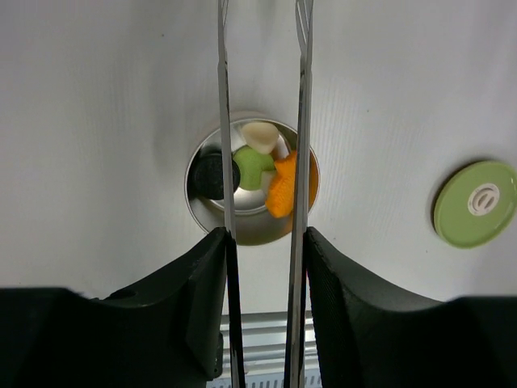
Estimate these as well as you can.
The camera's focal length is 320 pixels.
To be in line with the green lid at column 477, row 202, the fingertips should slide 26 cm to the right.
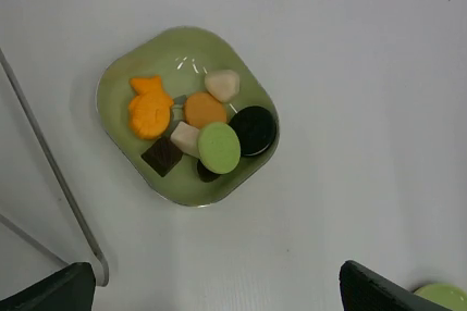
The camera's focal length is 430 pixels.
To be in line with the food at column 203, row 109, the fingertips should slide 1 cm to the left.
